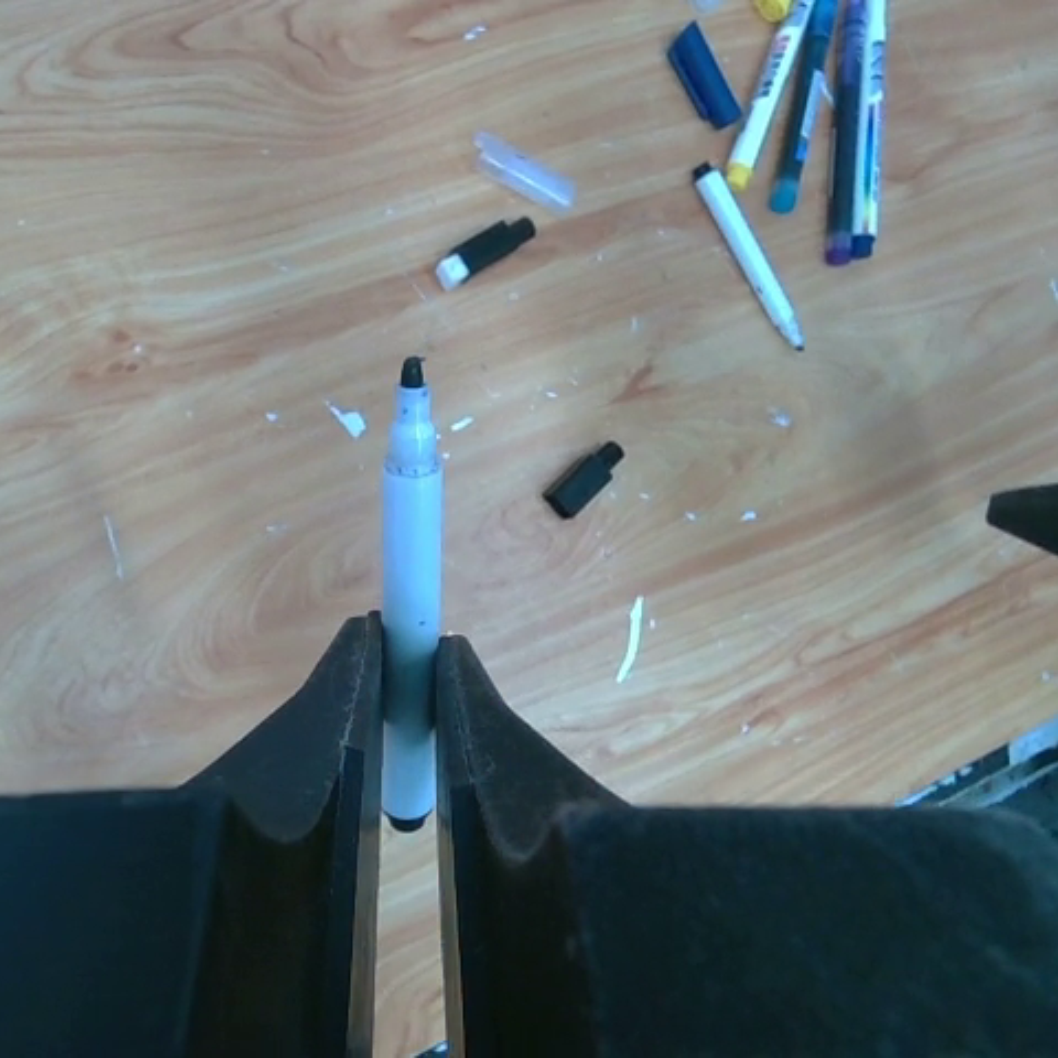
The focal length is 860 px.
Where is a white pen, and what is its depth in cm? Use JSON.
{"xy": [713, 186], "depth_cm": 34.0}
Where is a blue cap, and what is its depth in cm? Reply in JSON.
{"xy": [693, 60], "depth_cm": 33.9}
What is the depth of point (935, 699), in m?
0.366
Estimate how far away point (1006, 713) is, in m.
0.374
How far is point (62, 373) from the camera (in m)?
0.292
